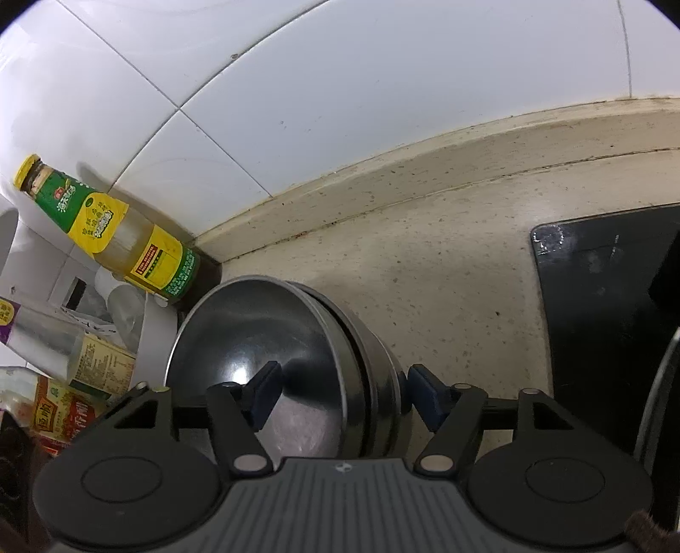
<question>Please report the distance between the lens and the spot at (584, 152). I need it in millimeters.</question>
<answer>That's 167mm.</answer>
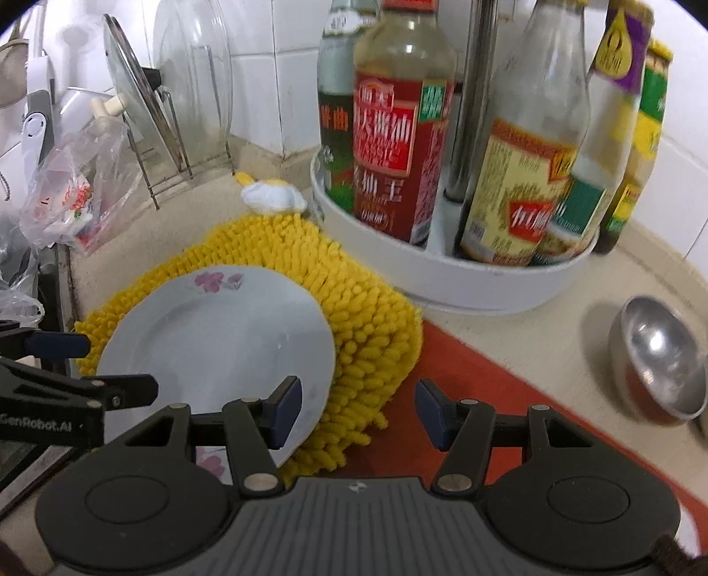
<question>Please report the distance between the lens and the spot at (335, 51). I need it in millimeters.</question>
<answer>That's 186mm.</answer>
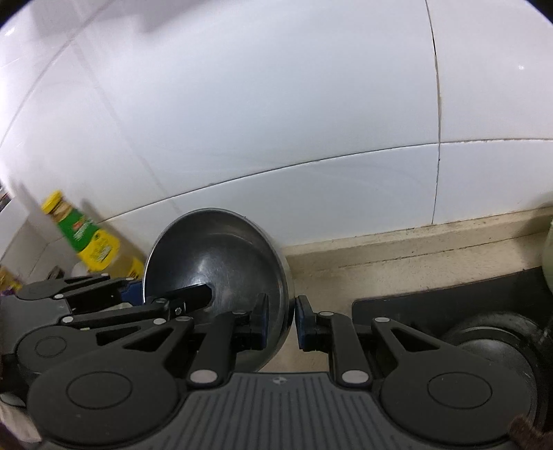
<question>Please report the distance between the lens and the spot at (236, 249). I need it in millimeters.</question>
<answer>That's 167mm.</answer>
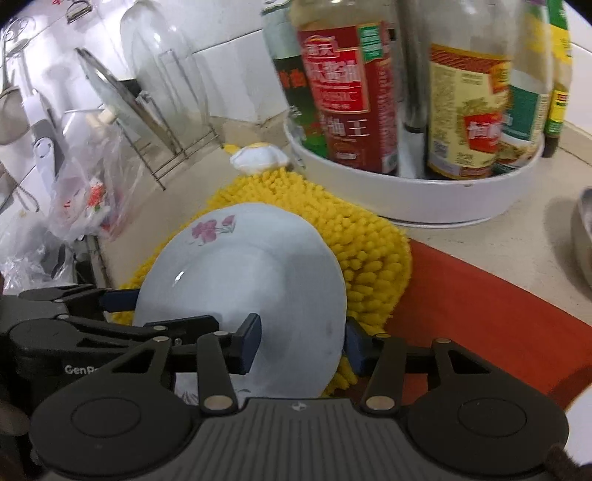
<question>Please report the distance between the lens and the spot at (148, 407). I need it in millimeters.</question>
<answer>That's 49mm.</answer>
